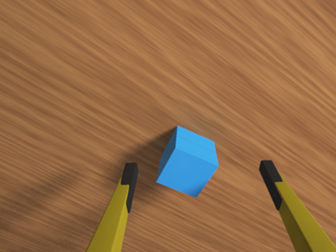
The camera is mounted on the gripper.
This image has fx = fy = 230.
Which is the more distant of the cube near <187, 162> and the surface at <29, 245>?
The surface at <29, 245> sits farther back.

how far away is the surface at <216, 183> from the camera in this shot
Roughly 16.3 centimetres.

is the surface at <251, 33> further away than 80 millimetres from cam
Yes

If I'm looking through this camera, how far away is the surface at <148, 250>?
The camera is 20.4 centimetres from the surface at <148, 250>.

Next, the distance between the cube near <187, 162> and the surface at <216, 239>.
About 10.6 centimetres, straight-line.

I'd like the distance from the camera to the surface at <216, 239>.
I'd say 19.1 centimetres.

